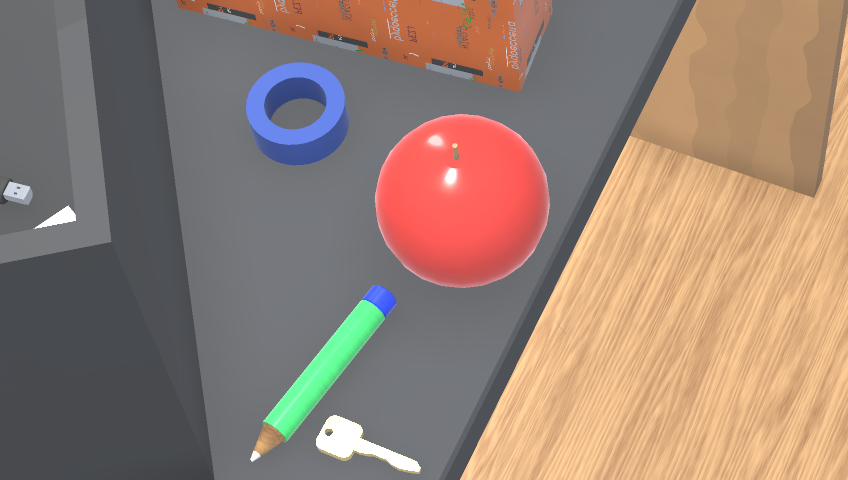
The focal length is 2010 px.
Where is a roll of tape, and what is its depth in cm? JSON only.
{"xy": [289, 89], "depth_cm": 103.5}
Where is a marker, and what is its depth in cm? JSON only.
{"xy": [324, 369], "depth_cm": 94.6}
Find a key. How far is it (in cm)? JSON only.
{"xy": [354, 443], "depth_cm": 93.6}
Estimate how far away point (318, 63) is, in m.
1.054
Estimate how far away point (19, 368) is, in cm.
81.6
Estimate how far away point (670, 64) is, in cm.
171.9
